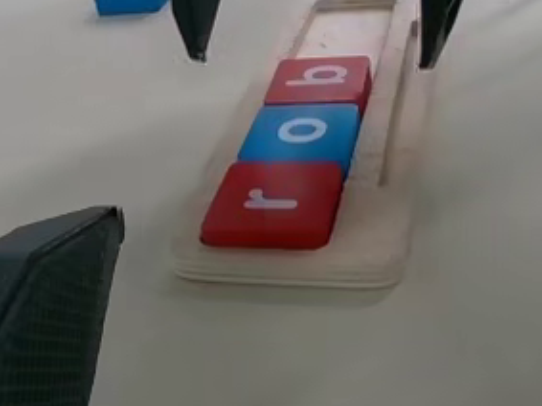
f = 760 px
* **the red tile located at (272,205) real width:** 3.6 centimetres
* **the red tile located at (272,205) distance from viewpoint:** 20.9 centimetres
